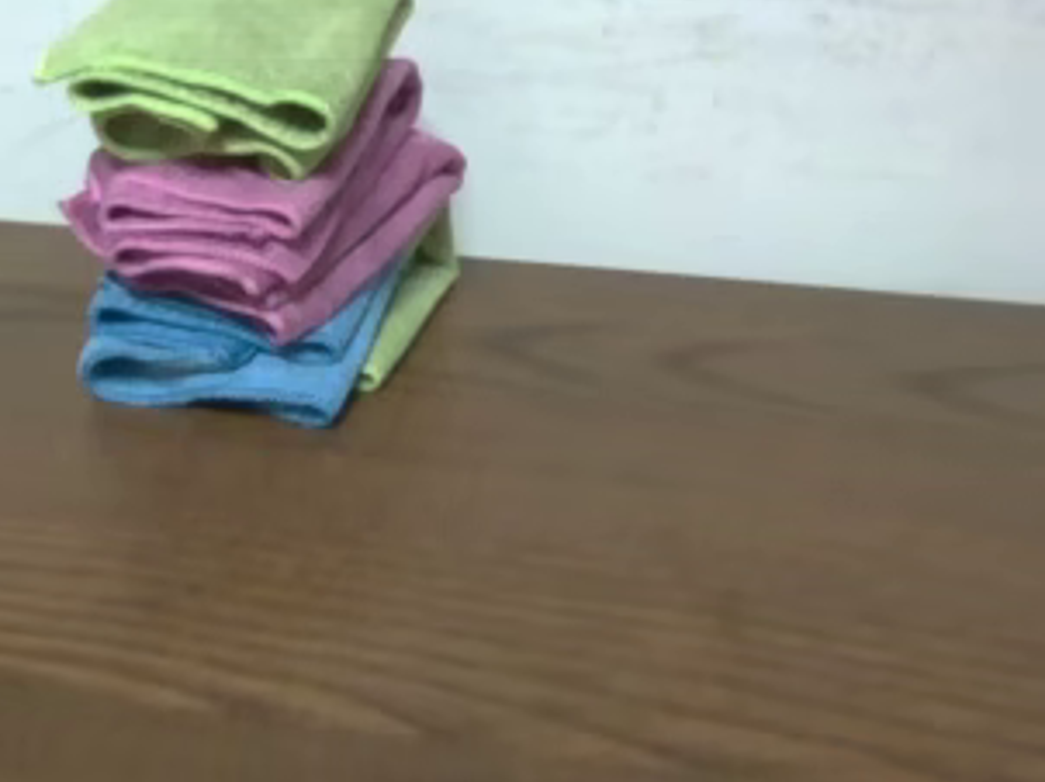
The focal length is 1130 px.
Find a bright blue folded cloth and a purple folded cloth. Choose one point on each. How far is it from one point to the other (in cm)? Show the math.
Bright blue folded cloth: at (202, 354), depth ≈ 45.9 cm
Purple folded cloth: at (282, 209), depth ≈ 42.3 cm
Gap across the image ≈ 6.2 cm
Depth gap = 45.9 − 42.3 = 3.6 cm
Straight-line distance = √(gap across the image² + depth gap²) = √(6.2² + 3.6²) = 7.2 cm
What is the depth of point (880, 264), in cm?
61.7
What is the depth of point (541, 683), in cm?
34.7
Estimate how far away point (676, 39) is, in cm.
57.9
